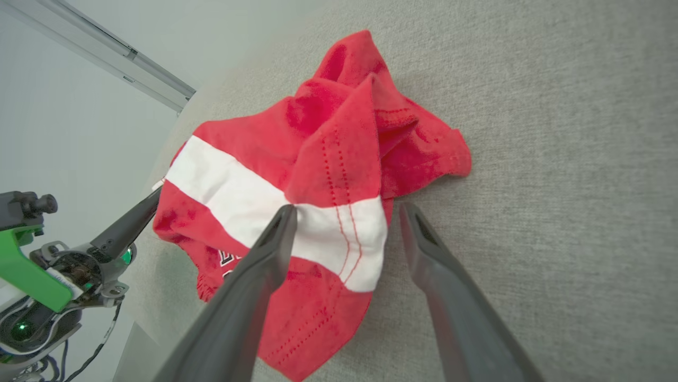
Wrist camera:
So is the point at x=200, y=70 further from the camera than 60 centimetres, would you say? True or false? true
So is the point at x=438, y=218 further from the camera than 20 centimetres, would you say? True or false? false
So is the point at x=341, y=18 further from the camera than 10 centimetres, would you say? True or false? true
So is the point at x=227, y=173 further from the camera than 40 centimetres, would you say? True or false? false
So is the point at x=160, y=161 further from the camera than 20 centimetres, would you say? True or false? true
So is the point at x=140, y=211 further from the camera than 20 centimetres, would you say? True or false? true
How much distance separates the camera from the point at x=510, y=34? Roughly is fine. 15 centimetres
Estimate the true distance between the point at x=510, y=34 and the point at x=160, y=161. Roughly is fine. 57 centimetres
